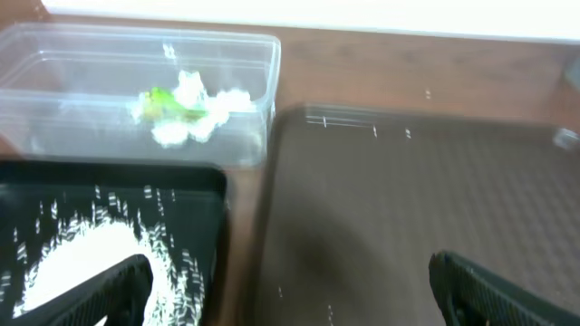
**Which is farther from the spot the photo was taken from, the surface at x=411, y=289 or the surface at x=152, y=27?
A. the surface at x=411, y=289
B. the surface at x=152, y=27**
B.

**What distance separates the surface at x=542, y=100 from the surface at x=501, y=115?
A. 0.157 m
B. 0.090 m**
B.

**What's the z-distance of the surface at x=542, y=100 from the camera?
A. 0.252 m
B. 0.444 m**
B.

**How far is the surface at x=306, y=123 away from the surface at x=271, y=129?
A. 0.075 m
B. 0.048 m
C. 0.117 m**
B.

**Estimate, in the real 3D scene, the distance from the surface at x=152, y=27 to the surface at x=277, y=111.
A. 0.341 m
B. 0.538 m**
A.

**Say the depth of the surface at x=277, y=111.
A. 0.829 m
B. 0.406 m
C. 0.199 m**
B.

